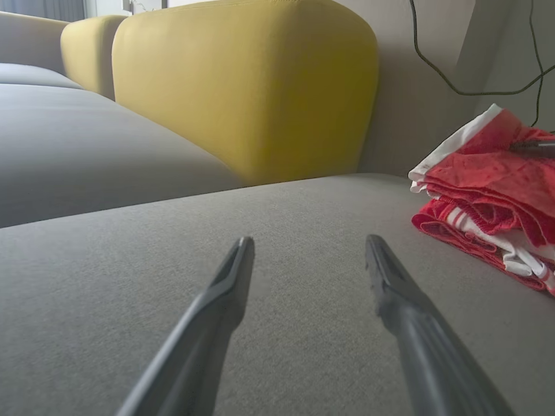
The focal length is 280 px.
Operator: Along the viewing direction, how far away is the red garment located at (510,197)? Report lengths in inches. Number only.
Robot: 8.6
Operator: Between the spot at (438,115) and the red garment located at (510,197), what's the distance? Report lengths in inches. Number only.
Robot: 17.2
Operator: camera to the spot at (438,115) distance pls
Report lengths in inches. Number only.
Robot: 22.7
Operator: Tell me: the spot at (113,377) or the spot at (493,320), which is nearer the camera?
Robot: spot at (113,377)
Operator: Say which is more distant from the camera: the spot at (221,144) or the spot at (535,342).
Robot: spot at (221,144)
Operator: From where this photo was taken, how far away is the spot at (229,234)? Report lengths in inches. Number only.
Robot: 10.2
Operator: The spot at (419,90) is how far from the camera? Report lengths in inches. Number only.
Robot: 23.3
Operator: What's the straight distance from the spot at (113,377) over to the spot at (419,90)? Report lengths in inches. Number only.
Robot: 27.2
